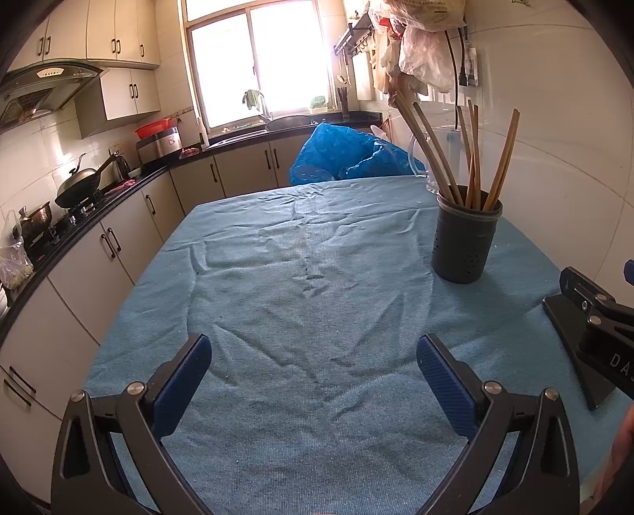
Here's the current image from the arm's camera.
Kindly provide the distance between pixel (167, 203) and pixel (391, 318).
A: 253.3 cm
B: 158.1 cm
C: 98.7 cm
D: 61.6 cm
B

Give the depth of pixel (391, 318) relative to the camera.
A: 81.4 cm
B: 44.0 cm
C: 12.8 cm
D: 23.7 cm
D

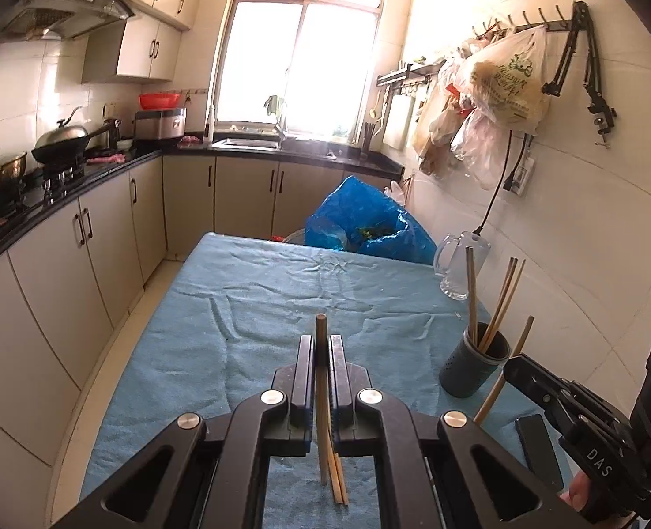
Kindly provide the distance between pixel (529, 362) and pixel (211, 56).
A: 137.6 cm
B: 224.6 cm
B

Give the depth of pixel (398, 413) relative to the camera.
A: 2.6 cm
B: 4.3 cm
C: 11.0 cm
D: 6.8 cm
D

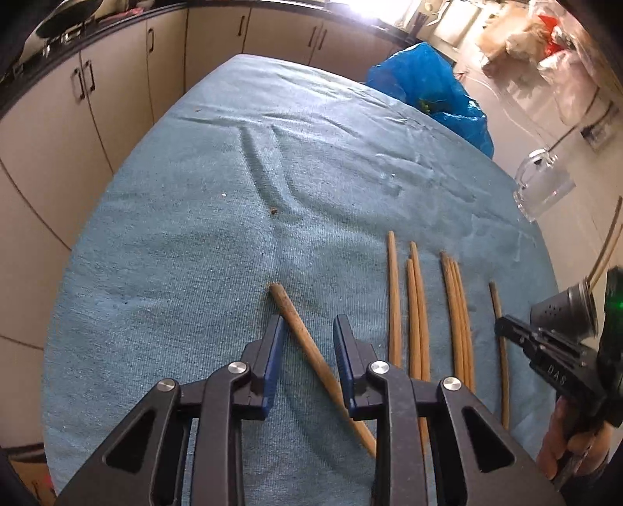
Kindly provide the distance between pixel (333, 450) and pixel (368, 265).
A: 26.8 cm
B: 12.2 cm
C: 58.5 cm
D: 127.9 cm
B

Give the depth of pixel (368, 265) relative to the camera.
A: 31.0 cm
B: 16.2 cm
B

